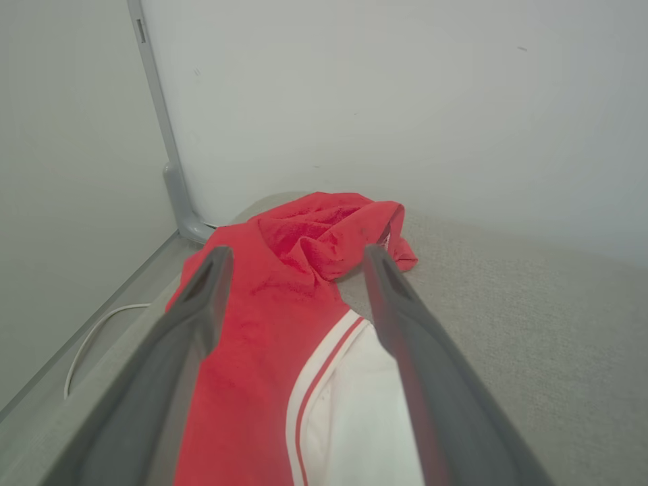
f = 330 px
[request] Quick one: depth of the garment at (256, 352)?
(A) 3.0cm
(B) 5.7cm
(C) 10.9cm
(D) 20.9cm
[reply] D
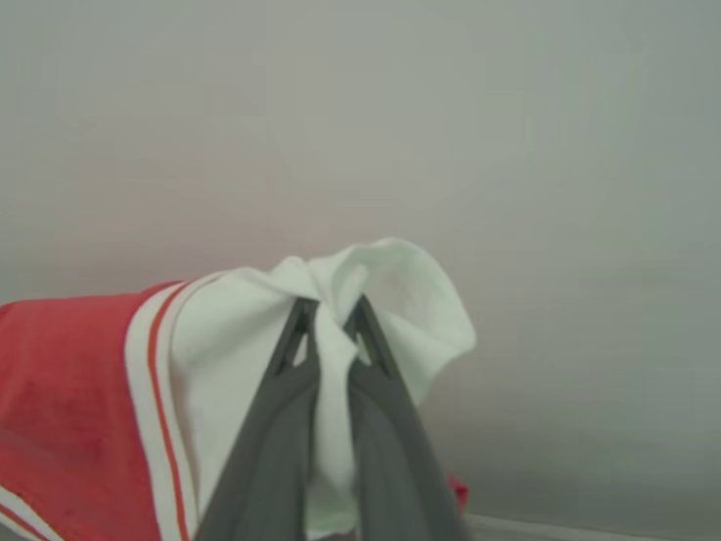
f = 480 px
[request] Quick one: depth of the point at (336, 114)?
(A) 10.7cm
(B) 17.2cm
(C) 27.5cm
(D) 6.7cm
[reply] C
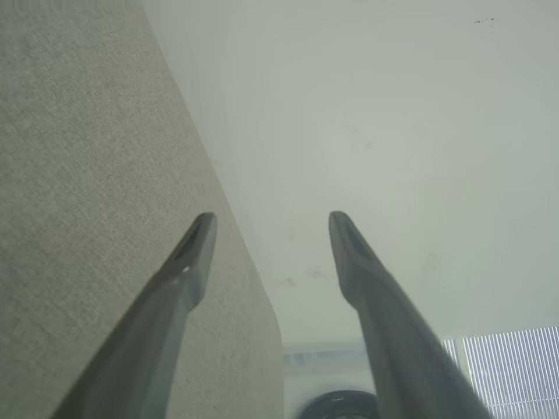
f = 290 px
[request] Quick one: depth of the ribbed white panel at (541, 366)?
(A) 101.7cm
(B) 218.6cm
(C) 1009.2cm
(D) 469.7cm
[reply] A
